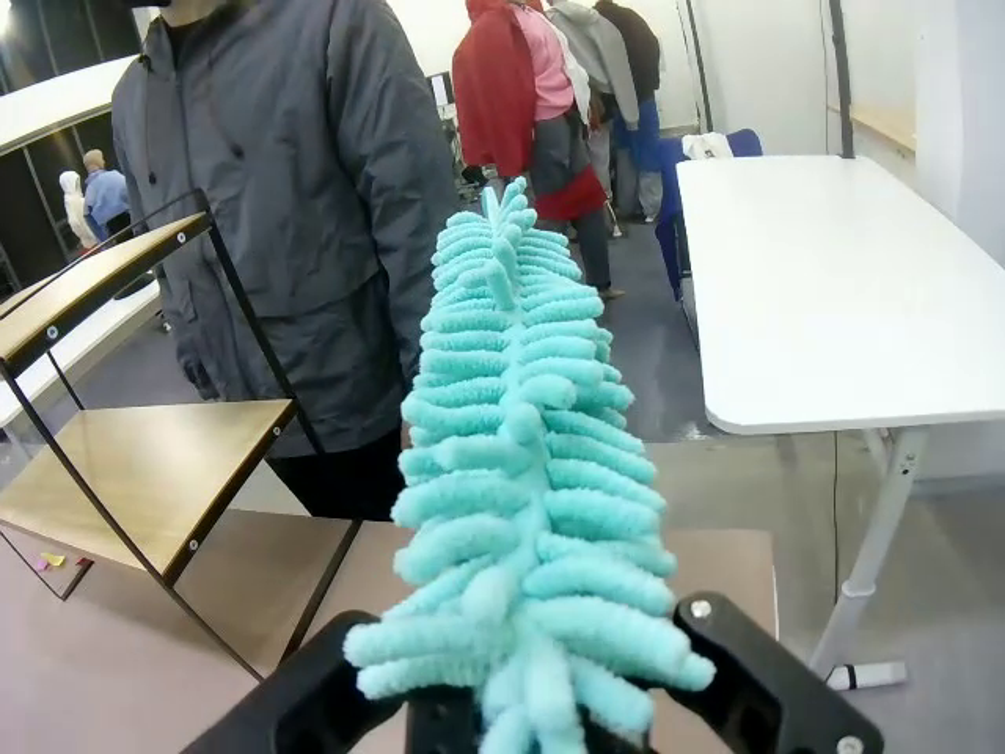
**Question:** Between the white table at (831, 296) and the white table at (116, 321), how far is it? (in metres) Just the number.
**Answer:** 2.021

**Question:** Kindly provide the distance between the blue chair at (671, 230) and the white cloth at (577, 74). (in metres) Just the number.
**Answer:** 0.752

